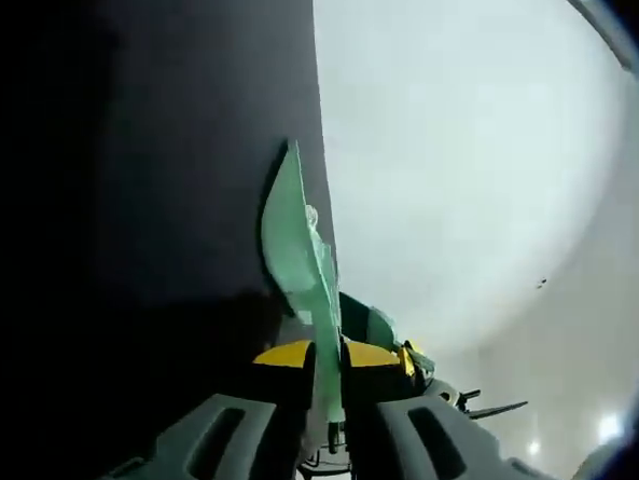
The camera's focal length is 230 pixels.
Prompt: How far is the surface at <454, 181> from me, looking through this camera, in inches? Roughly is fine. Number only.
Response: 26

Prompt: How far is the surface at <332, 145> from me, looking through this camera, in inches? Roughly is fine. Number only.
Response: 24

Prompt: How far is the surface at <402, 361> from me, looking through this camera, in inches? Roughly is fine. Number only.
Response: 12

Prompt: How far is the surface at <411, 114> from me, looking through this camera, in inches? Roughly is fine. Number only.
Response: 21

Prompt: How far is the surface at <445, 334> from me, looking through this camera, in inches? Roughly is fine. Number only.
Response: 61

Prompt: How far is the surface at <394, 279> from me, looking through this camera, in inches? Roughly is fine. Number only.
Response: 41

